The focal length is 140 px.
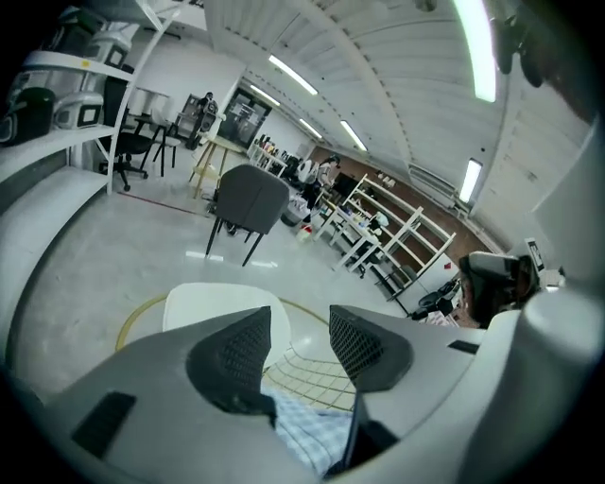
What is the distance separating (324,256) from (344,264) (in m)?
0.590

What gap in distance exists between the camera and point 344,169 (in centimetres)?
515.2

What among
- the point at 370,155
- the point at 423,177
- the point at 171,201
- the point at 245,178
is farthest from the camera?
the point at 370,155

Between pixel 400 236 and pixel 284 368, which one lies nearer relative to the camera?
pixel 284 368

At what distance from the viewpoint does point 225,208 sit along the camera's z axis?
2.666 ft

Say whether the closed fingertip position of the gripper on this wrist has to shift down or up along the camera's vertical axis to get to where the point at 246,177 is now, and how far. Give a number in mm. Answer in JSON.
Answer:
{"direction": "up", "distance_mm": 390}

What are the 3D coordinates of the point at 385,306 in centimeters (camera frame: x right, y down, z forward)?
(162.7, 131.0, 242.6)

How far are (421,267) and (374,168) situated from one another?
11.467 ft

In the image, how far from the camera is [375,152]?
393.1 cm

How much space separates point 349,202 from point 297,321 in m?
4.312

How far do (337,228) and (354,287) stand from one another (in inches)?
100.93

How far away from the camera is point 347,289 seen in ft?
6.805

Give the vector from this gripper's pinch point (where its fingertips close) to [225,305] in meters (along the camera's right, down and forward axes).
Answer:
(-0.264, 0.166, 0.310)

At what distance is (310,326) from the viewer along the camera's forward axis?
1.155 metres

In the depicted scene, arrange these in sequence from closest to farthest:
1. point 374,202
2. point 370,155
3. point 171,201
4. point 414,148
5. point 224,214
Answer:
point 224,214
point 171,201
point 414,148
point 374,202
point 370,155

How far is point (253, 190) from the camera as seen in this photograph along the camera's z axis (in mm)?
758

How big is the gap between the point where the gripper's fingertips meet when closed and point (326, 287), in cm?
179.7

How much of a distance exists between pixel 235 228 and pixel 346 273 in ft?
6.536

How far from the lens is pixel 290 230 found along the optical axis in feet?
8.180

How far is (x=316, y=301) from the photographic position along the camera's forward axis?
147.1cm

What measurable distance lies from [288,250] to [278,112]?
5.521 metres

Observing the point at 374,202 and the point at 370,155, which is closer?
the point at 374,202

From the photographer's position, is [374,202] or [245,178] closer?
[245,178]

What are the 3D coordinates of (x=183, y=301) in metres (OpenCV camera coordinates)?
(-0.357, 0.184, 0.339)

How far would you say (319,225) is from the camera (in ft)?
12.036

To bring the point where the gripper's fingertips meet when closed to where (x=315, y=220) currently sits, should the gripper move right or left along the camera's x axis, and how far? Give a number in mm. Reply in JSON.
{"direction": "right", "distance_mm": 335}

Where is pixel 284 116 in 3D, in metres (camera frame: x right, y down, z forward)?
(-0.686, -4.679, 4.392)
